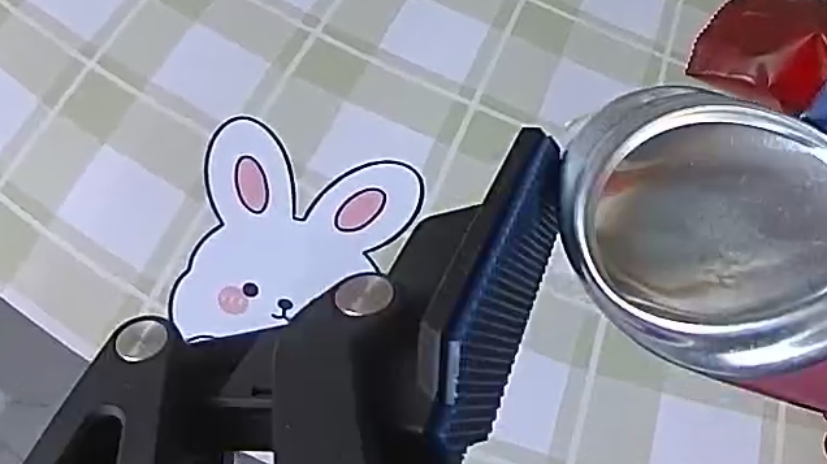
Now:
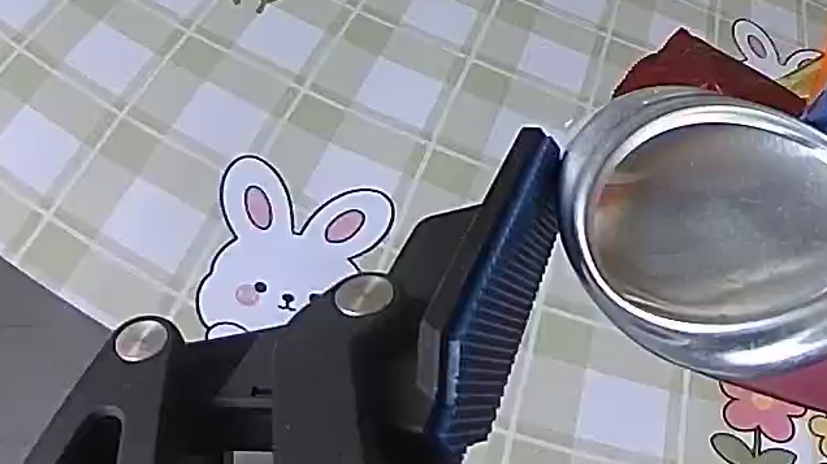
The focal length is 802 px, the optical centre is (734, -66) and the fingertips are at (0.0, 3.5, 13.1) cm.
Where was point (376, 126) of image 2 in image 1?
[405, 80]
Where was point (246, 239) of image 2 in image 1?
[234, 226]
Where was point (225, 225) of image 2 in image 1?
[209, 207]
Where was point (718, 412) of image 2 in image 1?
[819, 444]
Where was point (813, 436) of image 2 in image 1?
out of view
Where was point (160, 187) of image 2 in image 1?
[132, 158]
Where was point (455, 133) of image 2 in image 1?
[503, 89]
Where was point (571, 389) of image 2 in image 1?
[643, 419]
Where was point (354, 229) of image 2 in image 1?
[372, 213]
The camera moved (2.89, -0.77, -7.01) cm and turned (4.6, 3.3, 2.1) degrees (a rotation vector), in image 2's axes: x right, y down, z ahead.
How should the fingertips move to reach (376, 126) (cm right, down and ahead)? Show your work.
Match in image 1: (405, 80)
Lens distortion: too large to triangulate
Estimated depth ≈ 32.9 cm
Right of the camera ≈ -16.2 cm
Down from the camera ≈ 8.7 cm
From the fingertips = (right, down, depth) − fingertips = (-16.2, 8.7, 32.9) − (0.0, 3.5, 13.1) = (-16.2, 5.2, 19.8) cm
Between the fingers? no
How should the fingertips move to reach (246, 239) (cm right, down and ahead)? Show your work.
Match in image 1: (234, 226)
Lens distortion: too large to triangulate
Estimated depth ≈ 25.1 cm
Right of the camera ≈ -18.9 cm
Down from the camera ≈ 11.8 cm
From the fingertips = (right, down, depth) − fingertips = (-18.9, 11.8, 25.1) − (0.0, 3.5, 13.1) = (-18.9, 8.3, 12.0) cm
Between the fingers? no
